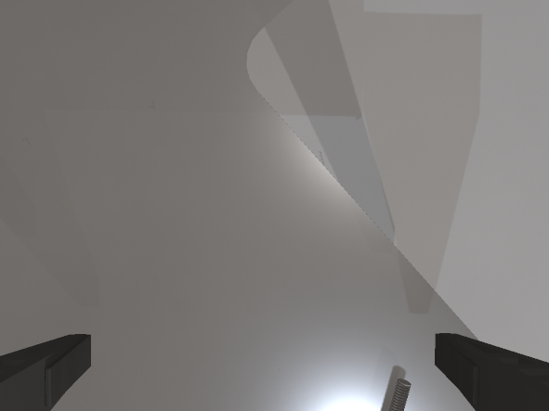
The distance from the camera to pixel 11,59 is 0.160 m.
The range from the camera to pixel 238,248 is 0.162 m.
Measured in 3D, the distance from pixel 121,328 to pixel 155,227 is 0.038 m.
The distance from the camera to pixel 206,328 is 0.164 m.
Taking depth into account, pixel 91,48 and pixel 11,59 are 0.028 m apart.
The depth at pixel 155,227 is 0.162 m.
The vector from pixel 301,269 to pixel 206,328 has a length of 0.039 m.
Pixel 121,328 is at a depth of 0.164 m.
